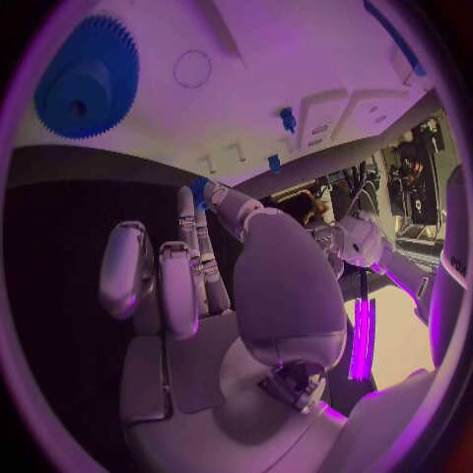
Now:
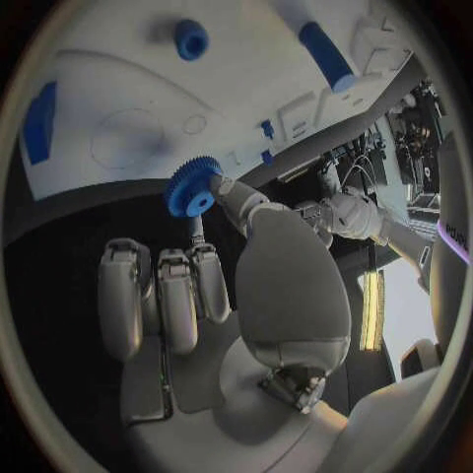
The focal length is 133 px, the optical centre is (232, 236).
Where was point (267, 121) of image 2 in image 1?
[288, 109]
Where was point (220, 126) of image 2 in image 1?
[230, 91]
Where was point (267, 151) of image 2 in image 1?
[276, 156]
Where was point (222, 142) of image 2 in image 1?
[227, 122]
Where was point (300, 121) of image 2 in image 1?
[322, 124]
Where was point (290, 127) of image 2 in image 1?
[310, 128]
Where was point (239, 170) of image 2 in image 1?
[239, 174]
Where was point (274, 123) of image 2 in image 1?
[296, 114]
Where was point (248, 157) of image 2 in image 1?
[253, 158]
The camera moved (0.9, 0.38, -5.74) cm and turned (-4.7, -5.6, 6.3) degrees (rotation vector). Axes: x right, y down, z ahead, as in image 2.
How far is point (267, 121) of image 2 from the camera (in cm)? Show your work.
Same point in image 1: (288, 109)
Lens distortion: too large to triangulate
Depth ≈ 14.9 cm
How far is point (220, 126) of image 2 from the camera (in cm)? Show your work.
Same point in image 1: (230, 91)
Lens distortion: too large to triangulate
Depth ≈ 12.8 cm
